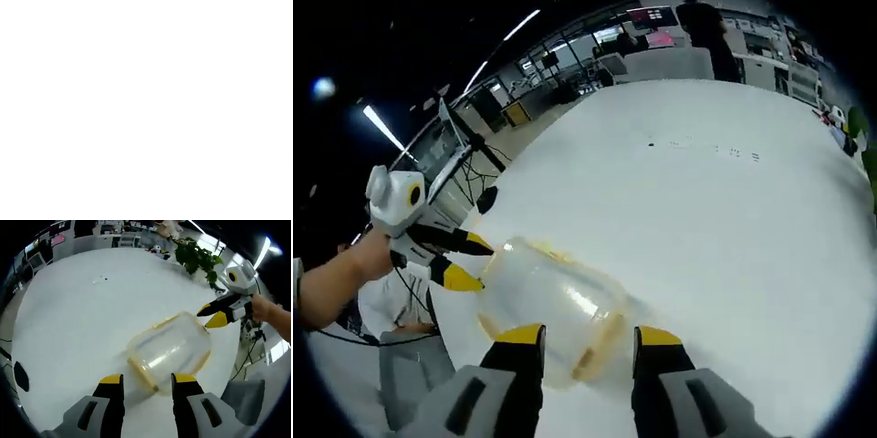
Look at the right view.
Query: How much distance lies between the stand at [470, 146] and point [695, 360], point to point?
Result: I'd say 81.0 cm.
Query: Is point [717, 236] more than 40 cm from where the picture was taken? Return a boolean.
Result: false
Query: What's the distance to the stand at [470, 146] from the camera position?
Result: It's about 56.0 cm away.
